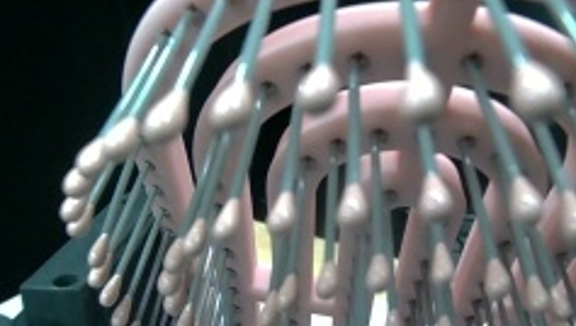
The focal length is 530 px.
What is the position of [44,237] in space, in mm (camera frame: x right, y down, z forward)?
(-556, 173, 1253)

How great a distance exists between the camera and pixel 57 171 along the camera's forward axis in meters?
1.263

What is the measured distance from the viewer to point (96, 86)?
4.328 feet

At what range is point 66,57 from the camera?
1.251 m

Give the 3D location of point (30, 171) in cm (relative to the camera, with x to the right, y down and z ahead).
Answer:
(-56.2, 2.2, 121.0)

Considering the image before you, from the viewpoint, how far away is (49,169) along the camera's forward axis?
1248 mm

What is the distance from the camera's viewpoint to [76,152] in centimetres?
130.2

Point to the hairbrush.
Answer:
(426,190)

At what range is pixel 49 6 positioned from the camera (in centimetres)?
120.4

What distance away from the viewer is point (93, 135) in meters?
1.331

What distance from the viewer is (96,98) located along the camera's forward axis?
1323 mm
